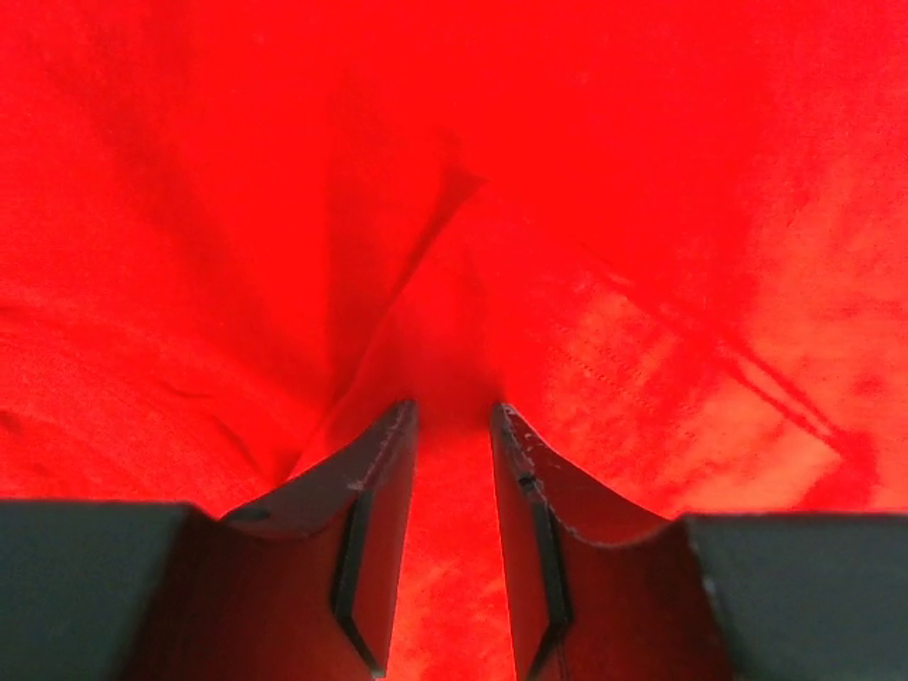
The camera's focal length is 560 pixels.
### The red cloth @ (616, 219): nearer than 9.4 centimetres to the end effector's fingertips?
Yes

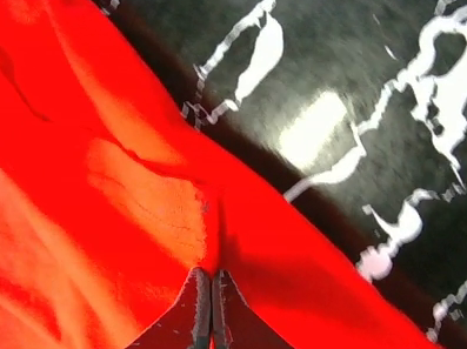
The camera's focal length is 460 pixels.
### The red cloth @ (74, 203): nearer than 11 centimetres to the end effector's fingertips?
Yes

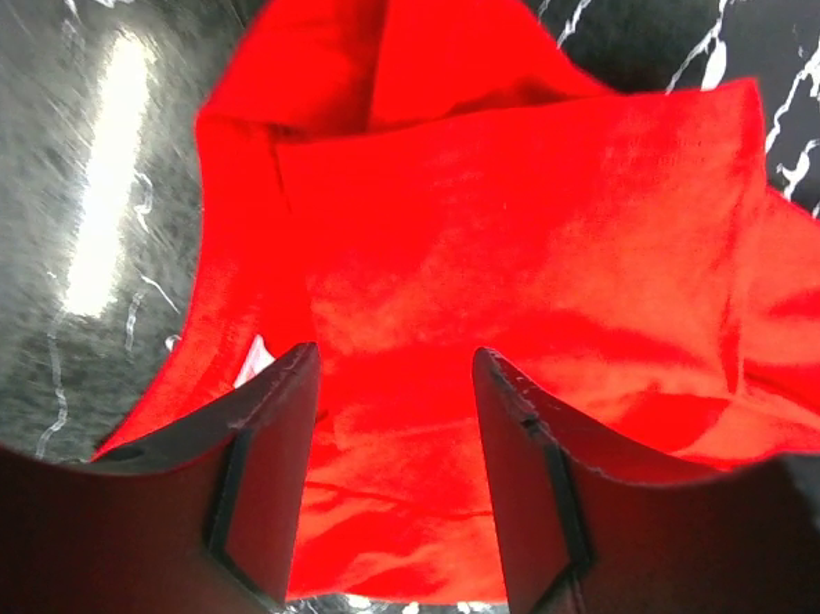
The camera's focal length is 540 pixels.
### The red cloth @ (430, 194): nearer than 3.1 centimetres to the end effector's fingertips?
No

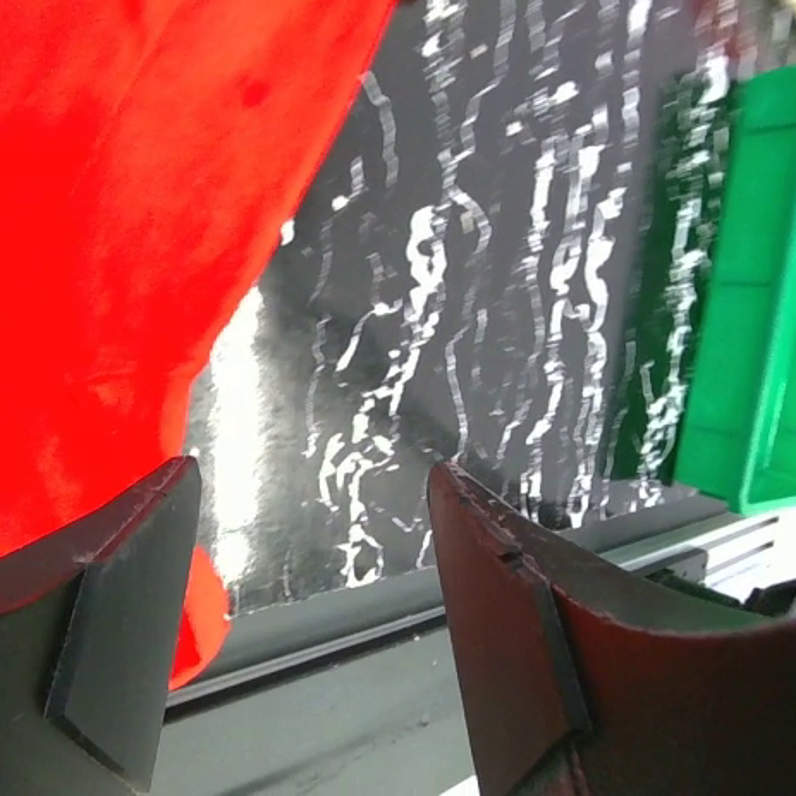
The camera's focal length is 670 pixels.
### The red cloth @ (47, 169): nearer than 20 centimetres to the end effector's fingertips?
Yes

